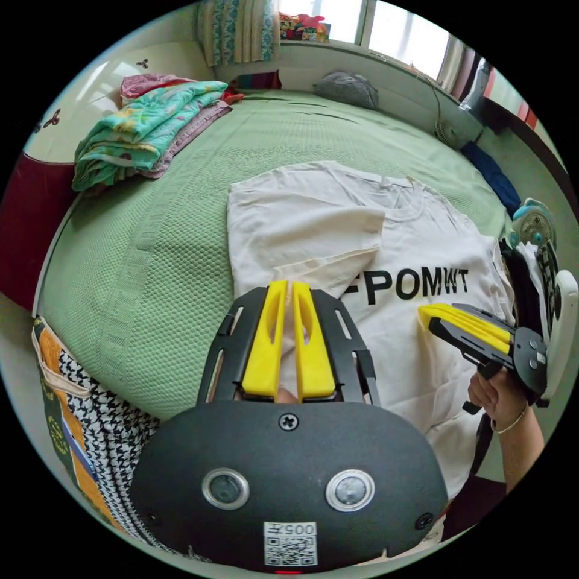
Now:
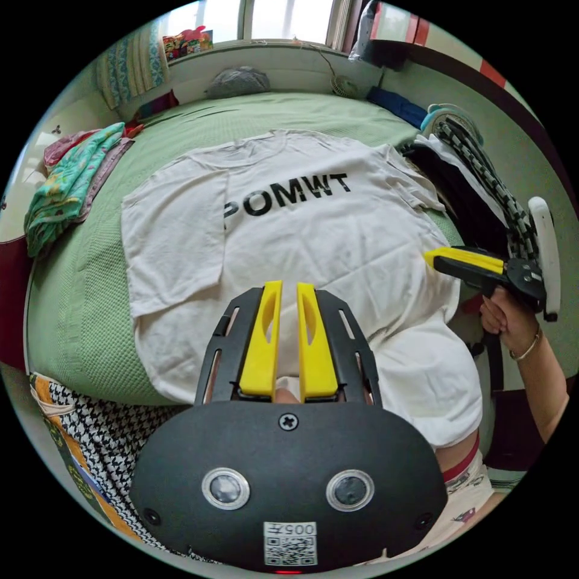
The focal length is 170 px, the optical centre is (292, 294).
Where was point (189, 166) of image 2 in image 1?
[330, 186]
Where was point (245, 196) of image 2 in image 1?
[398, 270]
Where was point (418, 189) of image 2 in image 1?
[505, 301]
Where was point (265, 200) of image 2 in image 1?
[414, 284]
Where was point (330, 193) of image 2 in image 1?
[455, 290]
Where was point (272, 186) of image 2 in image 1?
[423, 269]
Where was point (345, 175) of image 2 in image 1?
[467, 271]
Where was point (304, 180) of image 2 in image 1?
[444, 271]
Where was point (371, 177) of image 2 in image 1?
[481, 280]
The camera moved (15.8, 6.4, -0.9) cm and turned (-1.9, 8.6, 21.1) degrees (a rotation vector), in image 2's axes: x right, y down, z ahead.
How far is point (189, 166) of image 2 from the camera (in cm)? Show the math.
Same point in image 1: (330, 186)
Lens distortion: too large to triangulate
Estimated depth ≈ 23.5 cm
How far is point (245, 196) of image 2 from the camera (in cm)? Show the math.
Same point in image 1: (398, 270)
Lens distortion: too large to triangulate
Estimated depth ≈ 22.4 cm
